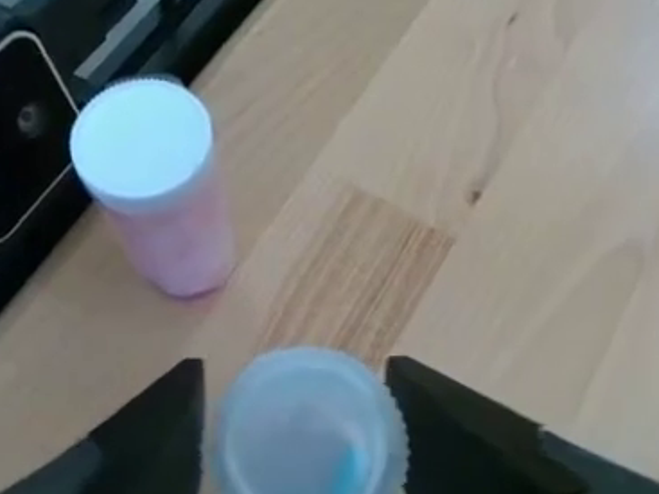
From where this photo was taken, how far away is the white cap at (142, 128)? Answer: approx. 0.108 m
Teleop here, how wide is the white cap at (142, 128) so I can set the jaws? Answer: approx. 0.026 m
